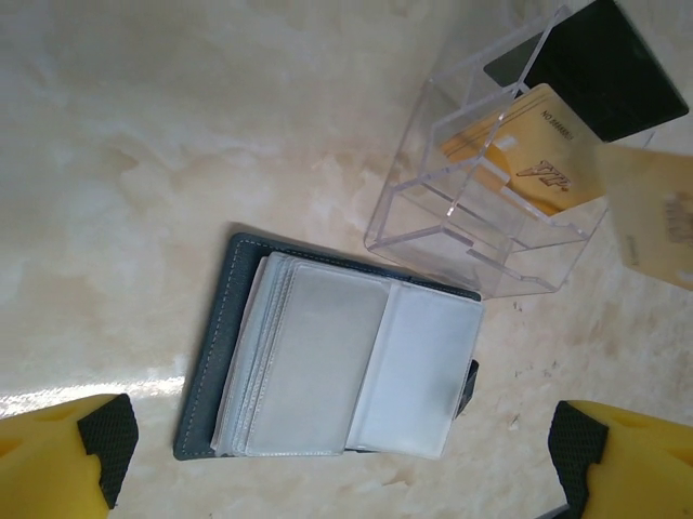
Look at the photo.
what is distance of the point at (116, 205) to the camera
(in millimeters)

about 158 mm

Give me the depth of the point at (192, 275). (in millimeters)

about 177 mm

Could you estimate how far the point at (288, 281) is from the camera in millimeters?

about 188 mm

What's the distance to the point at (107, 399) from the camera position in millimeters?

about 85 mm

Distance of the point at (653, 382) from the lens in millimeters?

about 440 mm

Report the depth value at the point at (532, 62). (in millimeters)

about 171 mm

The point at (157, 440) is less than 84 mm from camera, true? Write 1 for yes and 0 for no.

0

